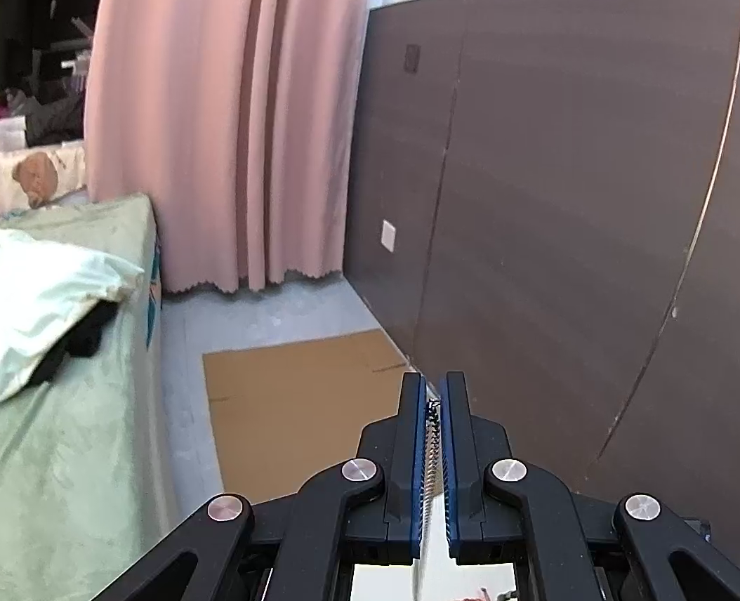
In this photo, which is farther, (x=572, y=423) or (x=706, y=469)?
(x=572, y=423)

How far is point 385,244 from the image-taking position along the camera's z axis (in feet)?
5.024

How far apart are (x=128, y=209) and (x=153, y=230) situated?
118 millimetres

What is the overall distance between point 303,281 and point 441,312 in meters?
0.852

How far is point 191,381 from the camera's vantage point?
1.296 metres

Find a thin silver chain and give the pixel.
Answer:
(430, 458)

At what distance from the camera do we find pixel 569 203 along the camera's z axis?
29.47 inches

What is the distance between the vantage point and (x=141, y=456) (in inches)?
22.95

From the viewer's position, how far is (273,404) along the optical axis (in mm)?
1251

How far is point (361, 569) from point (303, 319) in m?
1.288

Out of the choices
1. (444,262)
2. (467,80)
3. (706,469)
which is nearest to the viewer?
(706,469)

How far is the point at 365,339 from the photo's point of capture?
157.8 centimetres

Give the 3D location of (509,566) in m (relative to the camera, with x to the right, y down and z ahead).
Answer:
(0.151, 0.317, 0.419)

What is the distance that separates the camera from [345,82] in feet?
4.869

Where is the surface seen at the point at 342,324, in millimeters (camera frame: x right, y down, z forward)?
(-107, 90, 1653)

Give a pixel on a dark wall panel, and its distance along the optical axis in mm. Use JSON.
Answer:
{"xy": [672, 205], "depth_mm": 543}

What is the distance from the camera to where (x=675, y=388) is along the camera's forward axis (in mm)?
572

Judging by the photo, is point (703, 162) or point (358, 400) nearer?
point (703, 162)

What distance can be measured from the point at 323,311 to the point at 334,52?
994mm
